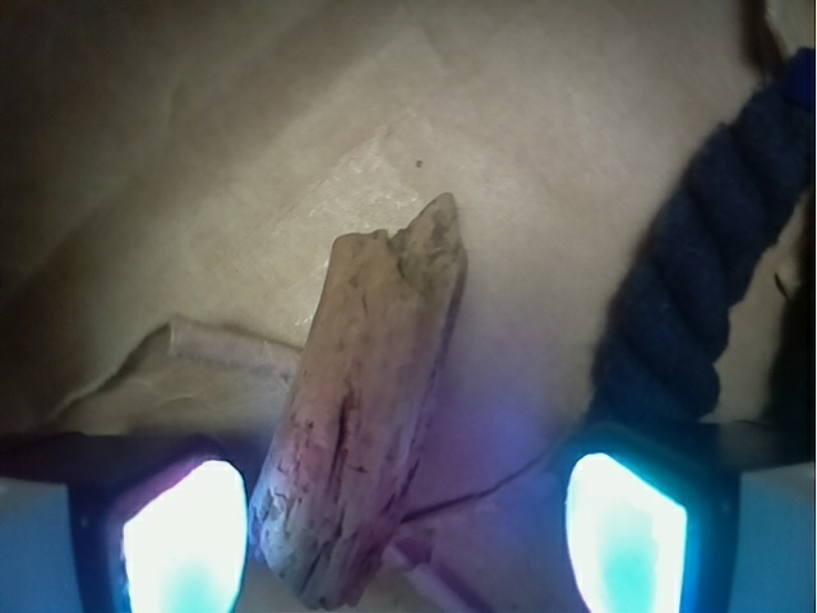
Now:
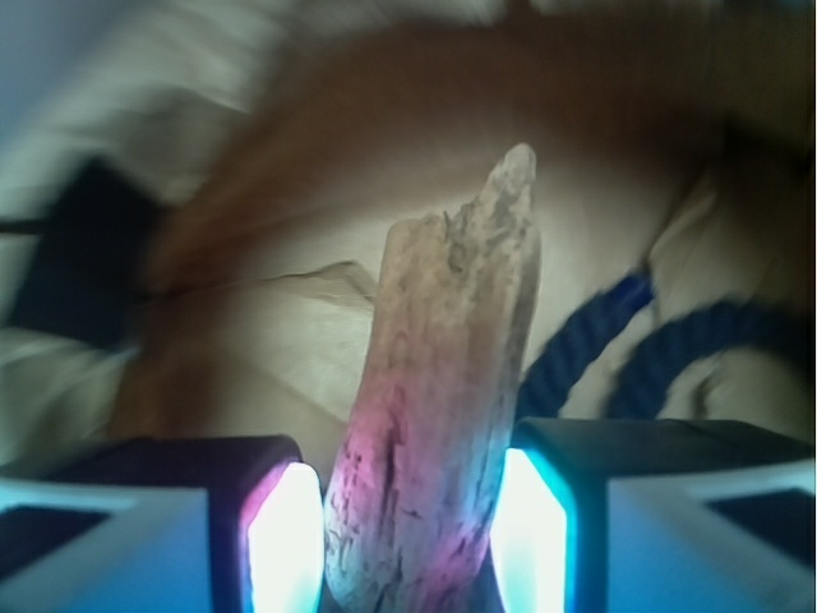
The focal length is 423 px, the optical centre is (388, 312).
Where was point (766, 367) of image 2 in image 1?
out of view
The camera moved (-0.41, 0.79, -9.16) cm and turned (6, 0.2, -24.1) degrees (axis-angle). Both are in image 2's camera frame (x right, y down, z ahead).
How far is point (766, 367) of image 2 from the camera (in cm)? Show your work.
Same point in image 1: out of view, so can't triangulate
Depth ≈ 15.3 cm
